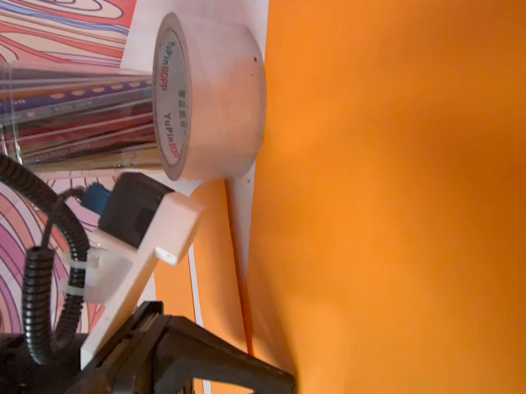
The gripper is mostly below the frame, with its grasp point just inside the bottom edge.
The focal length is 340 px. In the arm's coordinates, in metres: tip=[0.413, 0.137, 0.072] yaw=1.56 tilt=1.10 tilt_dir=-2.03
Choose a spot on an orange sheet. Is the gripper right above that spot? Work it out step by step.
Orange sheet: at (507, 289)
Where the gripper would land: (413, 337)
Error right in the picture ≈ 0.031 m
Error up in the picture ≈ 0.025 m
Picture right, in the arm's axes = (cos(yaw), sin(yaw)) = (cos(1.56), sin(1.56)) = (0.011, 1.000)
Picture up, in the arm's axes = (-sin(yaw), cos(yaw)) = (-1.000, 0.011)
Move = error right × picture right + error up × picture up = 0.031 × (0.011, 1.000) + 0.025 × (-1.000, 0.011) = (-0.025, 0.031) m
Goal = tip + move = (0.413, 0.137) + (-0.025, 0.031) = (0.388, 0.168) m
Length of the move = √((-0.025)² + 0.031²) = 0.040 m
Lined up (within 0.02 m)? 0.040 ≥ 0.02, so no
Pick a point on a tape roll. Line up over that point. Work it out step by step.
Tape roll: at (210, 78)
Where the gripper would land: (413, 337)
Error right in the picture ≈ -0.094 m
Error up in the picture ≈ 0.102 m
Picture right, in the arm's axes = (cos(yaw), sin(yaw)) = (cos(1.56), sin(1.56)) = (0.011, 1.000)
Picture up, in the arm's axes = (-sin(yaw), cos(yaw)) = (-1.000, 0.011)
Move = error right × picture right + error up × picture up = -0.094 × (0.011, 1.000) + 0.102 × (-1.000, 0.011) = (-0.103, -0.093) m
Goal = tip + move = (0.413, 0.137) + (-0.103, -0.093) = (0.310, 0.044) m
Length of the move = √((-0.103)² + (-0.093)²) = 0.139 m
Lined up before the move (within 0.02 m)? 0.139 ≥ 0.02, so no
